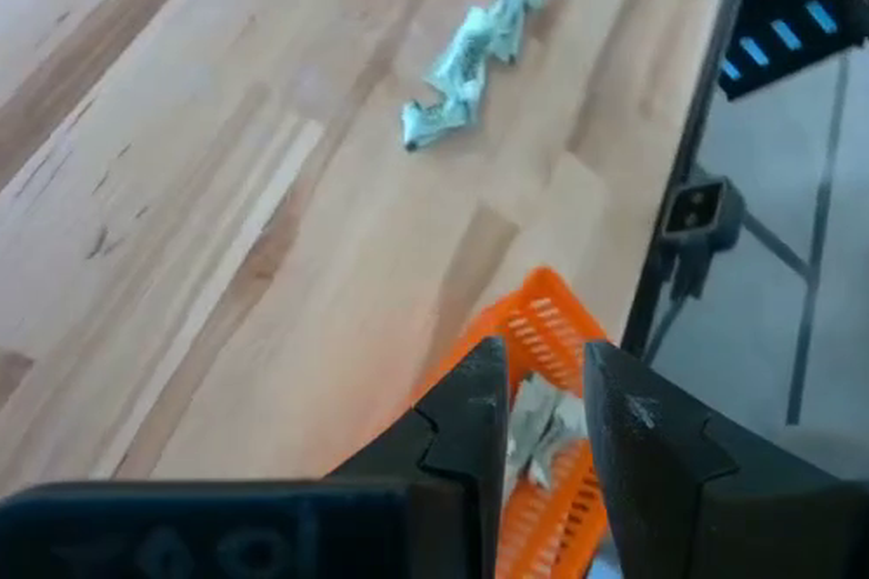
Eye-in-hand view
the orange bin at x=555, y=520 side-to-side offset from the fingertips = Right by 18 mm.
the orange bin offset from the fingertips along pointing direction = 132 mm.
